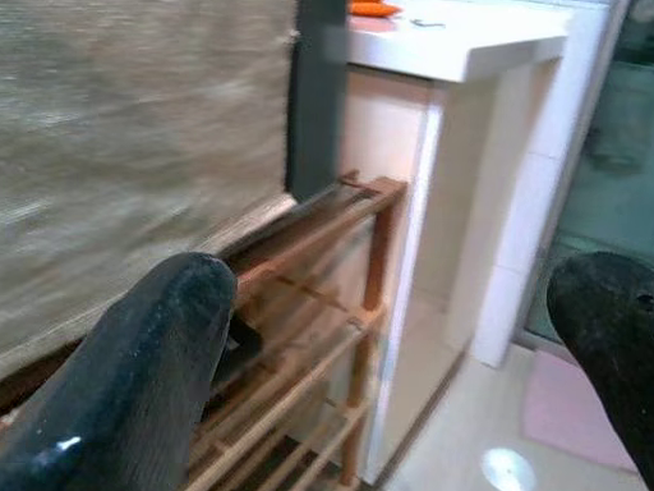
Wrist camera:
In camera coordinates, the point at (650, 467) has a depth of 74 mm.
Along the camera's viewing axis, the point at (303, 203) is 472 mm out.
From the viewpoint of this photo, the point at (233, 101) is 345 mm away.
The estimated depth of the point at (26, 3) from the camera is 224 mm.
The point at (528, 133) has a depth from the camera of 963 mm.
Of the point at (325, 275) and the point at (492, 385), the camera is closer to the point at (325, 275).
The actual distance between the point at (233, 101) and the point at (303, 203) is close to 145 mm.
